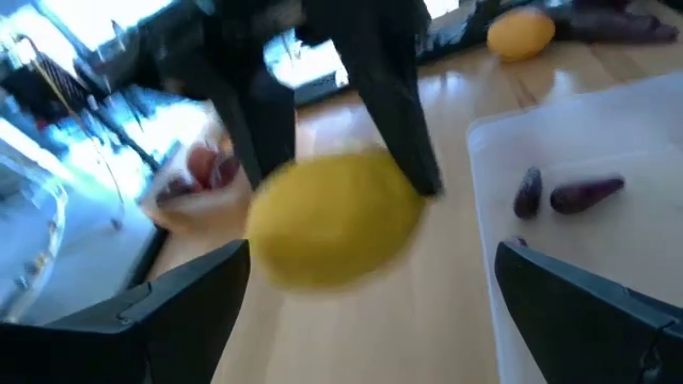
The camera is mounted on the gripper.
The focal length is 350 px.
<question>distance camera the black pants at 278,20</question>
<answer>no black pants in this image</answer>
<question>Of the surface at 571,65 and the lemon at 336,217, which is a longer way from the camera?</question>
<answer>the surface at 571,65</answer>
